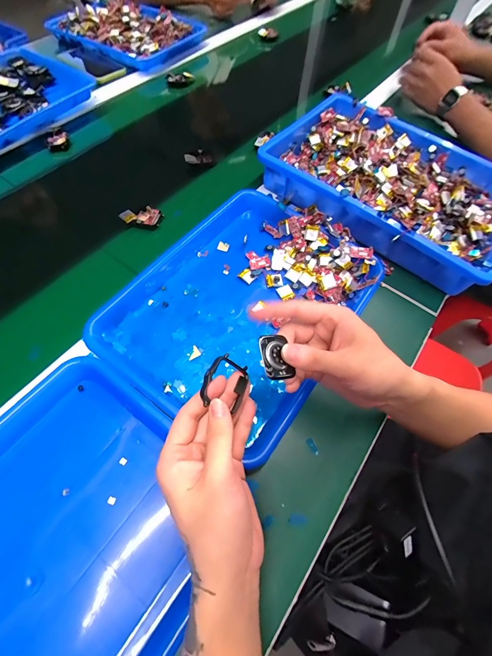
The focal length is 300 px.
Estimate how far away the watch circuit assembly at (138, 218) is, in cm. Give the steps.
Edge pixels: (119, 214), (161, 220)
True size ≈ 6.5 cm
Apparent size = √((161 − 119)² + (220 − 214)²) = 42 px
Depth = focal length × true size ÷ apparent size = 300 × 6.5 ÷ 42 = 46.4 cm
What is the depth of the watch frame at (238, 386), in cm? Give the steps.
Edge pixels: (227, 354), (208, 406)
True size ≈ 4.8 cm
Apparent size = √((227 − 208)² + (406 − 354)²) = 55 px
Depth = focal length × true size ÷ apparent size = 300 × 4.8 ÷ 55 = 26.2 cm
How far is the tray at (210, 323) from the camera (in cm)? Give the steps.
Edge pixels: (290, 207), (134, 388)
True size ≈ 30.6 cm
Apparent size = √((290 − 134)² + (388 − 207)²) = 239 px
Depth = focal length × true size ÷ apparent size = 300 × 30.6 ÷ 239 = 38.4 cm
